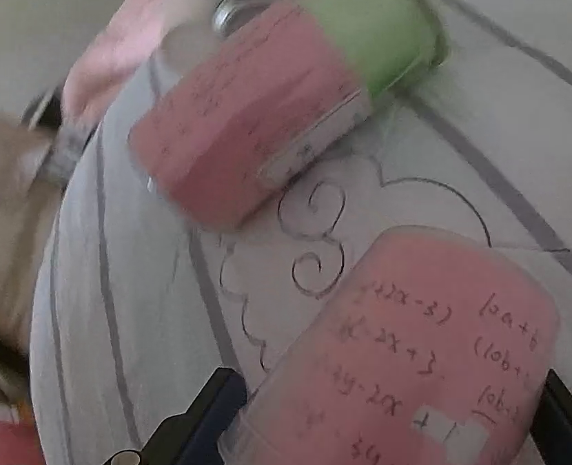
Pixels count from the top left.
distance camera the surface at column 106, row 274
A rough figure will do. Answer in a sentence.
The surface at column 106, row 274 sits 24 cm from the camera.
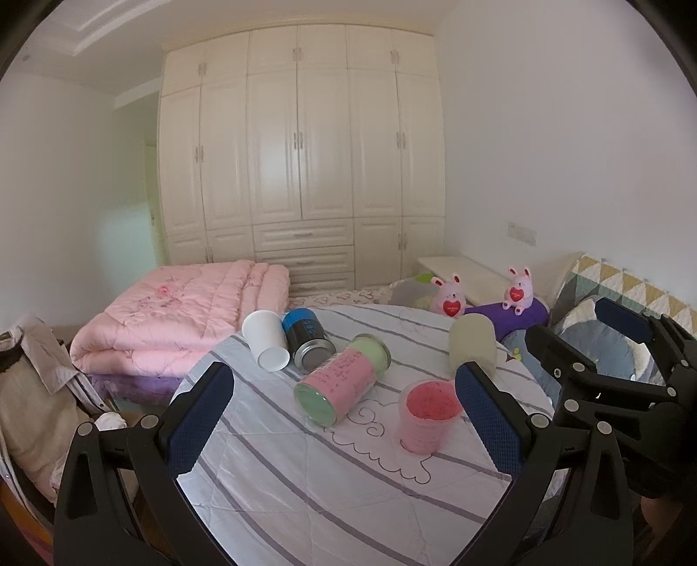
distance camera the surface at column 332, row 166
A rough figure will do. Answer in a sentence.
The surface at column 332, row 166 sits 190 cm from the camera.
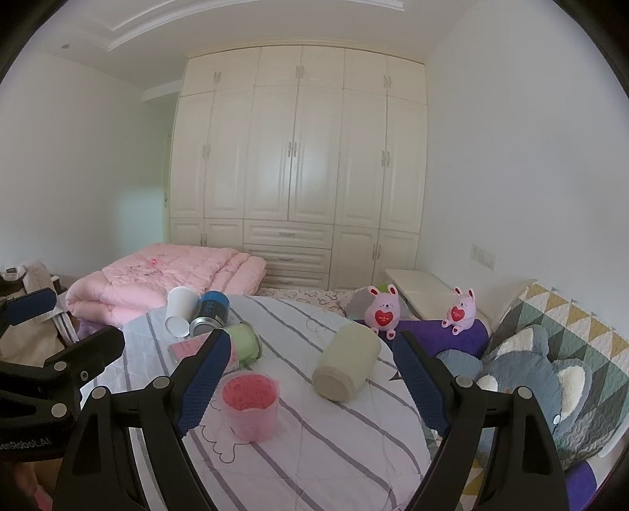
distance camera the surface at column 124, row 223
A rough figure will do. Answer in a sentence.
The surface at column 124, row 223 sits 235 cm from the camera.
